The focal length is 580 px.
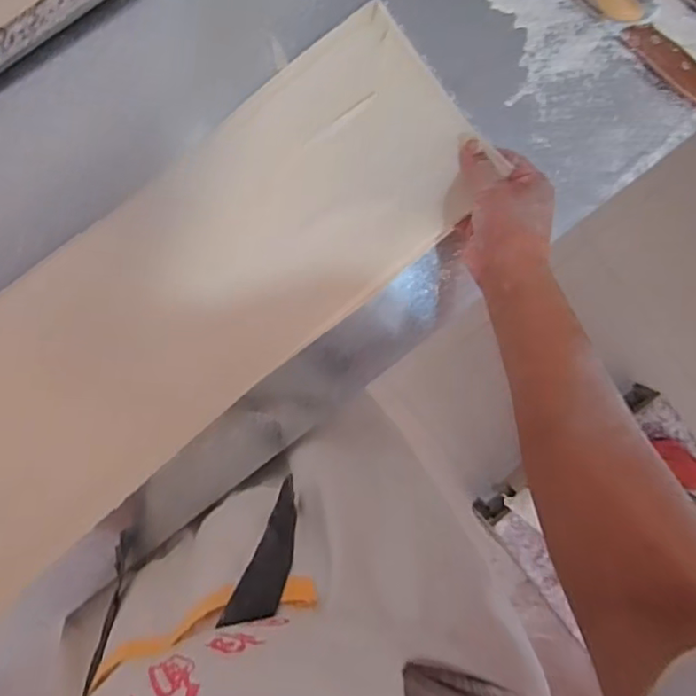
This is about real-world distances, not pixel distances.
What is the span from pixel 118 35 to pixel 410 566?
525 millimetres

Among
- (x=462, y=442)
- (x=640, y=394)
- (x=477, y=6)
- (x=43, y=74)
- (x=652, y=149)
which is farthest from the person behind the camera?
(x=640, y=394)

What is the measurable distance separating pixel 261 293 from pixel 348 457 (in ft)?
0.604

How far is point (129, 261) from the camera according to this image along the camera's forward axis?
0.534m

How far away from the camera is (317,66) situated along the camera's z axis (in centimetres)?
51.4

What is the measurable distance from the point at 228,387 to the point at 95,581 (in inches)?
10.26

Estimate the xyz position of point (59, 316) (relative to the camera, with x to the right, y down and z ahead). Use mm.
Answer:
(-271, -31, 509)

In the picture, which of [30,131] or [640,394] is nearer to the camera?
[30,131]

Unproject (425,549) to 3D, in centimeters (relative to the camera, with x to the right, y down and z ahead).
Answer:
(5.8, 15.9, 53.1)

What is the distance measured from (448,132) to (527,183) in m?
0.088

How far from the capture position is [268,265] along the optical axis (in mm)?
572

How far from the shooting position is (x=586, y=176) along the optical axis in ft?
1.991

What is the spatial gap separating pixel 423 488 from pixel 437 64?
0.423 m

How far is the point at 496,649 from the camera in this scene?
46.4 centimetres

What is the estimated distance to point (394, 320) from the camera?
598mm

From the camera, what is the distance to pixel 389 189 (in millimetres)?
560

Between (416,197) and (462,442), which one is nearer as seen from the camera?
(416,197)

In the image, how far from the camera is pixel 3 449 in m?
0.483

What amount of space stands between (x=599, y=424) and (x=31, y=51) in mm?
551

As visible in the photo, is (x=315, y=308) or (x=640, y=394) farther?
(x=640, y=394)

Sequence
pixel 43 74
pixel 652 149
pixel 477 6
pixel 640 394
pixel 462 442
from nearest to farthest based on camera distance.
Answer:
pixel 43 74 → pixel 477 6 → pixel 652 149 → pixel 462 442 → pixel 640 394

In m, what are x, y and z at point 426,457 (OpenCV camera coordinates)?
(0.173, 0.244, 1.491)

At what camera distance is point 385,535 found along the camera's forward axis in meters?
0.517
